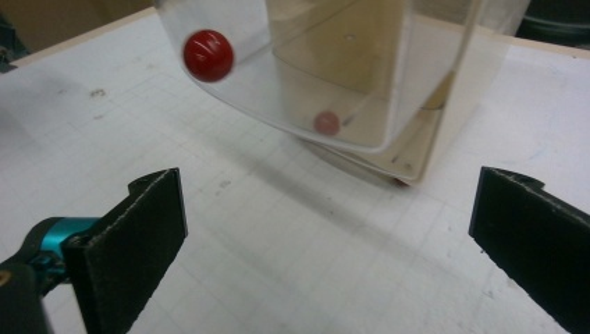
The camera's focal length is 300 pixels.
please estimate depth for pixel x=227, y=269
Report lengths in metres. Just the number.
0.188

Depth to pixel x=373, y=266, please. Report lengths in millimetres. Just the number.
183

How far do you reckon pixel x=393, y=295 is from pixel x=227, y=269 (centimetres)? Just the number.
9.9

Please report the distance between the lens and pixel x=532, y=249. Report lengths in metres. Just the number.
0.072

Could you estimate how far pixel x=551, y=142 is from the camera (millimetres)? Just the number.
241

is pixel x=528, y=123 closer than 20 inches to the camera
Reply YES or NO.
YES

